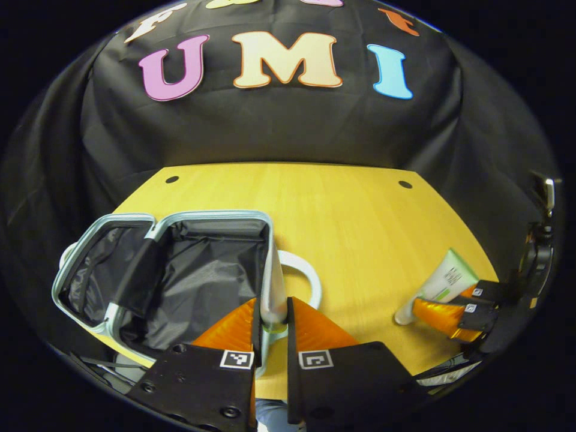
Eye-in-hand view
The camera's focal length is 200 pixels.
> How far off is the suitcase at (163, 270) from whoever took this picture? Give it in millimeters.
around 260 mm
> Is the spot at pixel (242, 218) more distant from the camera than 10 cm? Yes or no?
yes
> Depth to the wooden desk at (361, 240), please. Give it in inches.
around 14.1 in
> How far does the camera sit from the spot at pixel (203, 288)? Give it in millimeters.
around 247 mm
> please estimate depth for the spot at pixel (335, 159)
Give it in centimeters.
around 63.4 cm
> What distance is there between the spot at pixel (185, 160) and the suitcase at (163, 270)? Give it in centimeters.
around 56.4 cm
